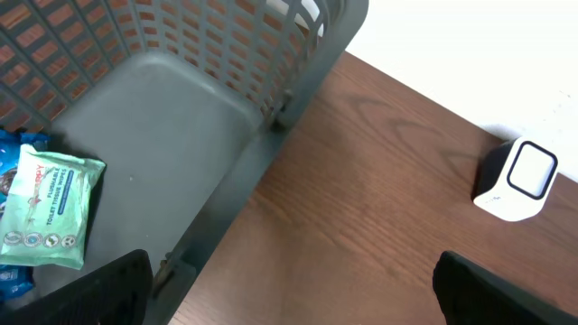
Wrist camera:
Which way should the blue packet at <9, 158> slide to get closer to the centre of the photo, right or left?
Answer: right
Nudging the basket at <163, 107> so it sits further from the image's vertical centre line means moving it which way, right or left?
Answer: left
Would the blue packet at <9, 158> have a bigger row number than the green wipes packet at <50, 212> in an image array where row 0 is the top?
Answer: no
